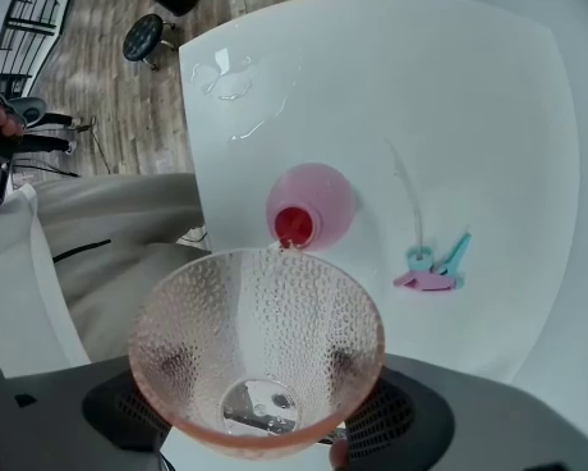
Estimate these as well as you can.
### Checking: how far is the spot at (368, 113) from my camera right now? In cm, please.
Its depth is about 21.5 centimetres.

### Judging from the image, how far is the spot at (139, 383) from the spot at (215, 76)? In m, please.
About 0.345 metres.

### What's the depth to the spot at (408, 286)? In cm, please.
Estimated at 24.2 centimetres.

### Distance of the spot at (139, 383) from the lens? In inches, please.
Close to 1.4 inches.

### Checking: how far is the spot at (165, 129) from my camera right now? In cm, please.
Looks like 107.9 centimetres.

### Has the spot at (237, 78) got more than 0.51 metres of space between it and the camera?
No.

